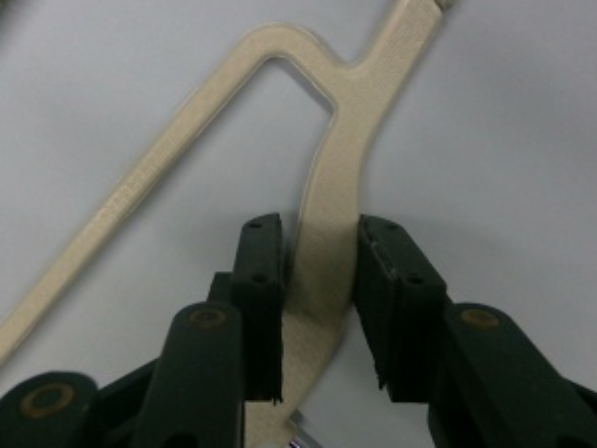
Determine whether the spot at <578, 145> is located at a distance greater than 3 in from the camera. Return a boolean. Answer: True
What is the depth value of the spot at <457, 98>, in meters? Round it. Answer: I'd say 0.10 m.
